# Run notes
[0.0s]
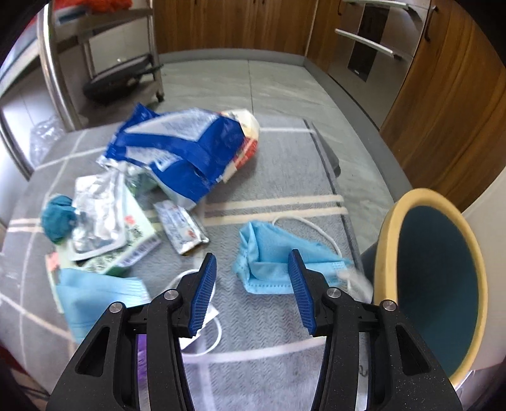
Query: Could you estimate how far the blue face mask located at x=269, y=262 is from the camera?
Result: Roughly 120 millimeters.
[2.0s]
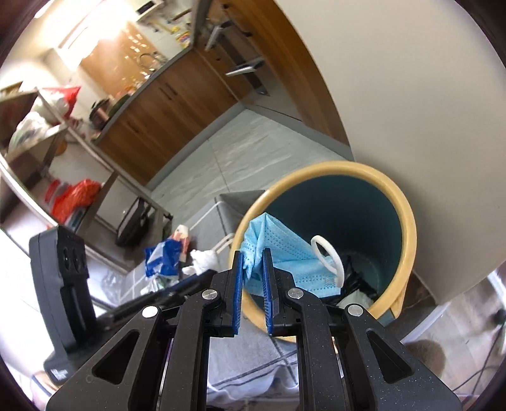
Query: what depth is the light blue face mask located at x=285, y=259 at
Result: It's roughly 121 millimeters from the lens.
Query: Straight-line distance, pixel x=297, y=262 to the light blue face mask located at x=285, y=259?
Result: Somewhere around 8 millimeters.
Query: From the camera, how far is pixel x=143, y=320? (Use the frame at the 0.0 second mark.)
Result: Pixel x=143, y=320 sits about 62 millimeters away.
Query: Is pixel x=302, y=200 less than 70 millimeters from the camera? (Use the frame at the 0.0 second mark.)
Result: No
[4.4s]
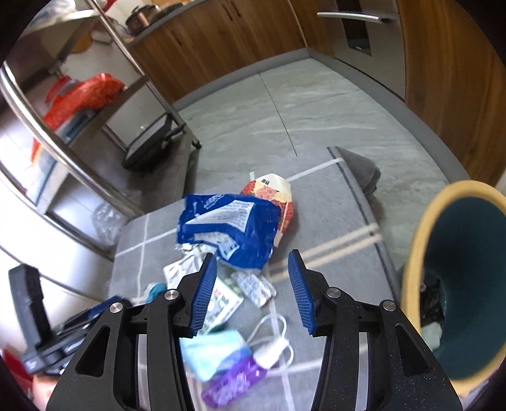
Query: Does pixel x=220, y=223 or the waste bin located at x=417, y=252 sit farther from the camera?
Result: Probably pixel x=220, y=223.
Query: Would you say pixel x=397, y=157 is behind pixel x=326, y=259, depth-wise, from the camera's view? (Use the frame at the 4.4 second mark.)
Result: Yes
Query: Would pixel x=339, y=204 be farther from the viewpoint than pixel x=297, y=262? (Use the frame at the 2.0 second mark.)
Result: Yes
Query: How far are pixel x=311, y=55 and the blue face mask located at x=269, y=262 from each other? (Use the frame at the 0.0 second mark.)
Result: 1509 millimeters or so.
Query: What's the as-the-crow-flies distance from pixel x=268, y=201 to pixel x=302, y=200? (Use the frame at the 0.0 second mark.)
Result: Estimated: 34 millimeters.
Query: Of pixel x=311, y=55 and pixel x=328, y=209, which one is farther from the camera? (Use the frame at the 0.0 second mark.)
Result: Pixel x=311, y=55 is more distant.
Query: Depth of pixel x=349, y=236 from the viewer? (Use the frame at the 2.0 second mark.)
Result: Looks like 386 millimeters.
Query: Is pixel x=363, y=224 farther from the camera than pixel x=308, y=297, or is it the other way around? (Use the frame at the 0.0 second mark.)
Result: Pixel x=363, y=224 is farther.
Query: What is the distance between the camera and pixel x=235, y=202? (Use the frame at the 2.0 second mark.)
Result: About 500 millimeters.
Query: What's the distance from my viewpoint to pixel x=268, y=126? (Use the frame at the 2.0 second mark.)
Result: 1111 millimeters, roughly.
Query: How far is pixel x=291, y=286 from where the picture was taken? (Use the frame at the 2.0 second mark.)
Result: The camera is 81 millimeters from pixel x=291, y=286.
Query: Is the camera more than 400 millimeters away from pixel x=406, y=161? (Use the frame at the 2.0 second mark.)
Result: No
